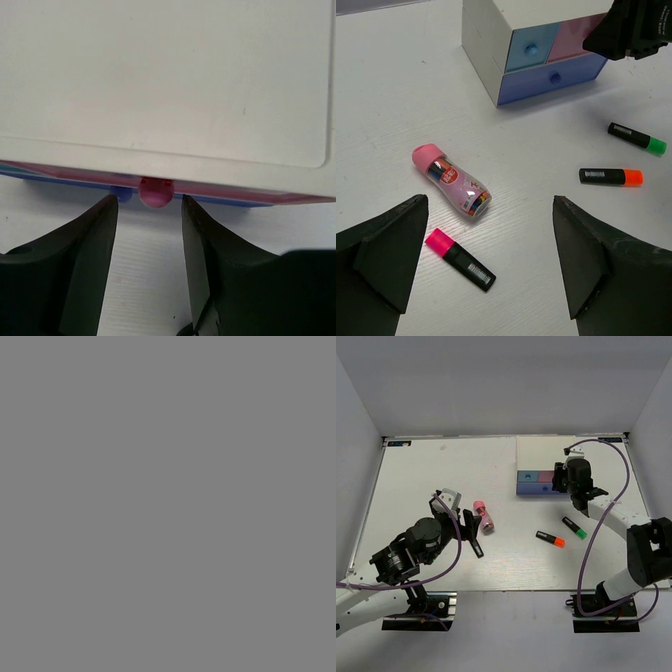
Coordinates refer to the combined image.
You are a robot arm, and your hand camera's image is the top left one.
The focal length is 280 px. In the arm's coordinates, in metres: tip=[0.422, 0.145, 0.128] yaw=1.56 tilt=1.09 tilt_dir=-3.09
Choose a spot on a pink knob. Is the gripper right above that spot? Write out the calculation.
Pink knob: at (155, 191)
Where the gripper would land: (148, 202)
Gap right in the picture ≈ 0.005 m
Gap up in the picture ≈ 0.005 m
Picture right, in the arm's axes = (cos(yaw), sin(yaw)) = (cos(1.56), sin(1.56)) = (0.011, 1.000)
Picture up, in the arm's axes = (-sin(yaw), cos(yaw)) = (-1.000, 0.011)
Move = gap right × picture right + gap up × picture up = 0.005 × (0.011, 1.000) + 0.005 × (-1.000, 0.011) = (-0.005, 0.005) m
Target = tip + move = (0.422, 0.145) + (-0.005, 0.005) = (0.417, 0.150) m
Distance to move = √((-0.005)² + 0.005²) = 0.007 m
Lined up (within 0.02 m)? 0.007 < 0.02, so yes
